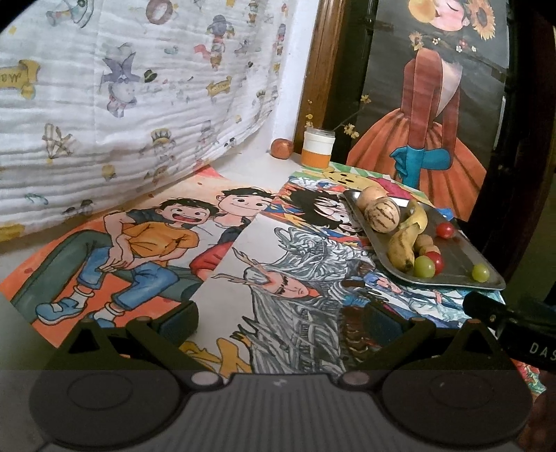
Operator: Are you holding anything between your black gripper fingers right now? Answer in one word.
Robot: No
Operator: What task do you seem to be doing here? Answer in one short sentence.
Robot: I seem to be reaching over a table towards some items, but the exact task isn't clear.
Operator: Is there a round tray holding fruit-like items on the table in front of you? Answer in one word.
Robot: Yes
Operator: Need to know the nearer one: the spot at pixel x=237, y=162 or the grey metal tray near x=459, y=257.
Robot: The grey metal tray near x=459, y=257 is closest.
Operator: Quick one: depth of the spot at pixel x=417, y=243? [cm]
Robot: Close to 30.4 centimetres.
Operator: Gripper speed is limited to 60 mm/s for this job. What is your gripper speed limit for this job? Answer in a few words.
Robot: 60 mm/s
